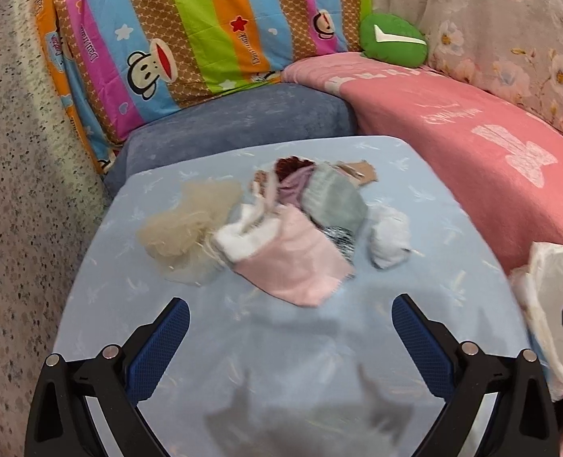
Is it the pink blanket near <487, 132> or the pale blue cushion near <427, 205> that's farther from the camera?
pink blanket
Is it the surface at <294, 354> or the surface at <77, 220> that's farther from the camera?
surface at <77, 220>
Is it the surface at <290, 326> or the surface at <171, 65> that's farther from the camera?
surface at <171, 65>
